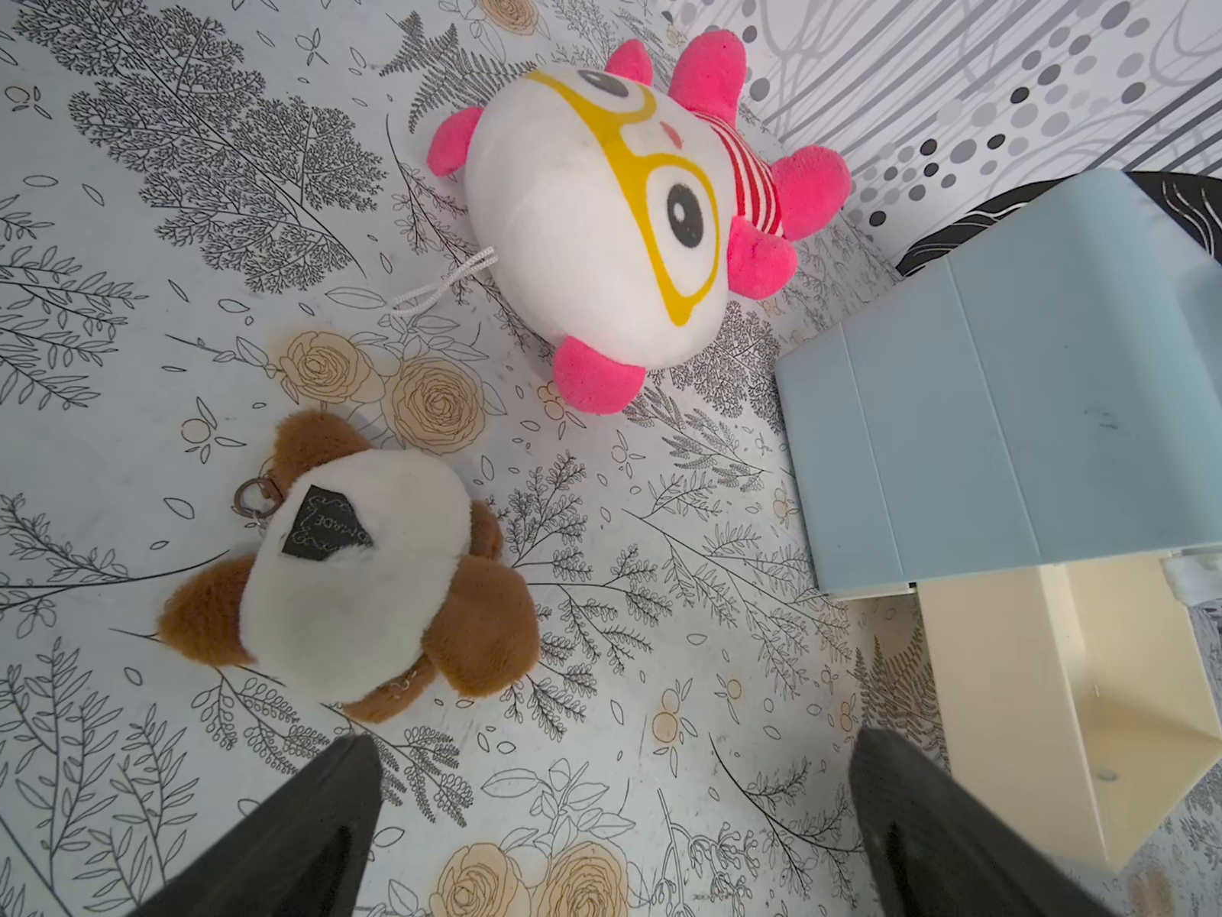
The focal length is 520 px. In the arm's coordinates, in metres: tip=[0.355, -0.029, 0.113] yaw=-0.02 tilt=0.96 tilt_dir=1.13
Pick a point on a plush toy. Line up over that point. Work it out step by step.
Plush toy: pixel (377, 597)
Going straight down, the gripper lands at: (453, 719)
Gap right in the picture ≈ -0.036 m
Gap up in the picture ≈ 0.031 m
Picture right, in the arm's axes = (cos(yaw), sin(yaw)) = (cos(-0.02), sin(-0.02)) = (1.000, -0.020)
Picture up, in the arm's axes = (-sin(yaw), cos(yaw)) = (0.020, 1.000)
Move = gap right × picture right + gap up × picture up = -0.036 × (1.000, -0.020) + 0.031 × (0.020, 1.000) = (-0.035, 0.032) m
Goal = tip + move = (0.355, -0.029) + (-0.035, 0.032) = (0.320, 0.003) m
Distance to move = √((-0.035)² + 0.032²) = 0.047 m
Already lined up (within 0.02 m)? 0.047 ≥ 0.02, so no
